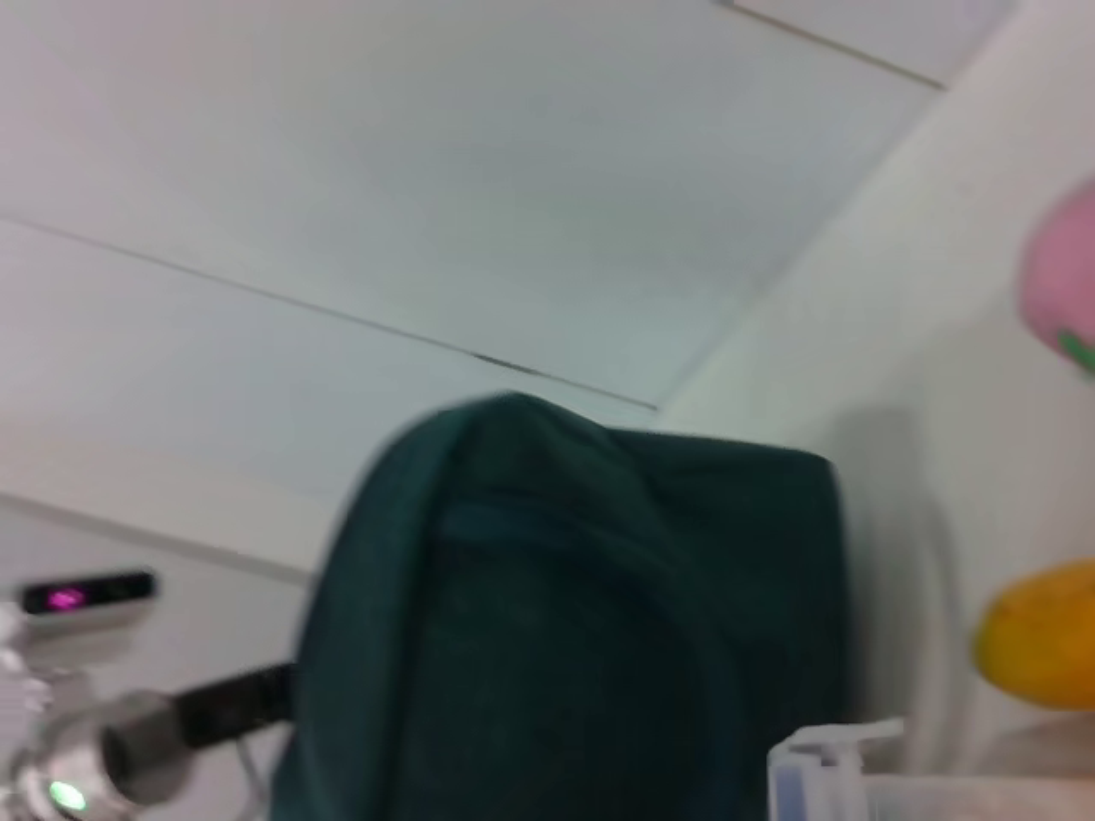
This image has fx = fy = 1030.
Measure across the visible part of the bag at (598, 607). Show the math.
Physical span ≈ 19.5 cm
Endpoints: (312, 607), (849, 607)
Span in the image = 849 - 312 = 537 px
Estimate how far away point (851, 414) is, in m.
0.50
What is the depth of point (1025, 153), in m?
0.42
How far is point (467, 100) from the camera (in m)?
0.56
